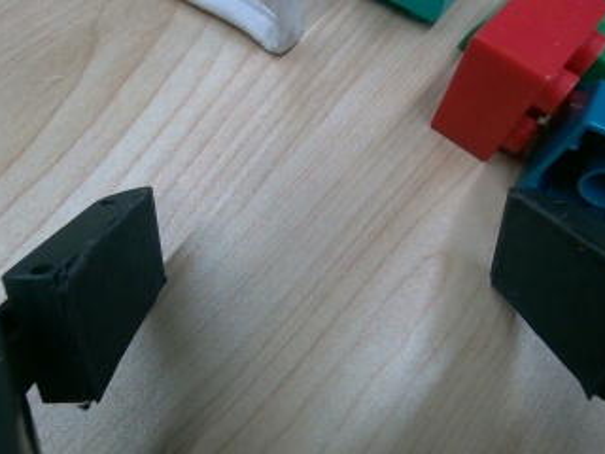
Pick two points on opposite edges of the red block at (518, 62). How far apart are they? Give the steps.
Real size ≈ 2.4 cm
Endpoints: (478, 30), (562, 98)
Apparent size = √((562 - 478)² + (98 - 30)²) = 108 px
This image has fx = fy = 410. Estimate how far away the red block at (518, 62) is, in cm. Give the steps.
Distance = focal length · real size / apparent size = 410 · 2.4 / 108 = 9.1 cm
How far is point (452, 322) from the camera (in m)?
0.10
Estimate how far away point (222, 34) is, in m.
0.13
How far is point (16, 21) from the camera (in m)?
0.13
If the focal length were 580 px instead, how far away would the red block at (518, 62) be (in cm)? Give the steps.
Distance = focal length · real size / apparent size = 580 · 2.4 / 108 = 12.9 cm
